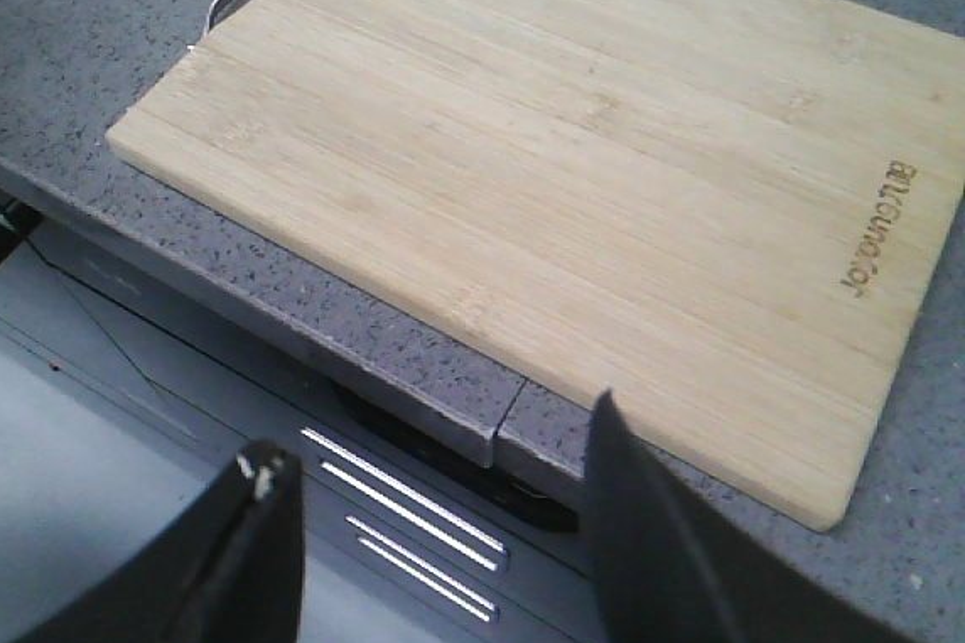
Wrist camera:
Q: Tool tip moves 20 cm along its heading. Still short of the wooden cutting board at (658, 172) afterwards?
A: Yes.
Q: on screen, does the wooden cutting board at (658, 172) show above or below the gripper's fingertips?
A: The wooden cutting board at (658, 172) appears above the gripper's fingertips in the shot.
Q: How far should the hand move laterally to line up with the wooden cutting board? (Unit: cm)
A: It's 9.4 cm to the right.
